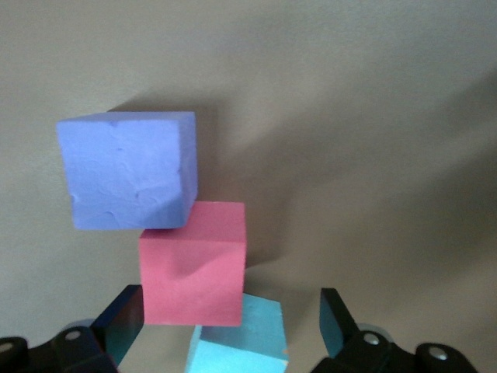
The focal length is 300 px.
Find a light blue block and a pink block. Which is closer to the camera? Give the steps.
Light blue block: pixel (241, 343), depth ≈ 19.9 cm
Pink block: pixel (193, 263), depth ≈ 17.0 cm
Depths: 17.0 < 19.9
Answer: pink block
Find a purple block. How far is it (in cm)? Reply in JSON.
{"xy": [128, 171], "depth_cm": 15.4}
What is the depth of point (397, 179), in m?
0.220
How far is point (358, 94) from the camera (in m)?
0.200
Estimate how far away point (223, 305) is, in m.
0.179
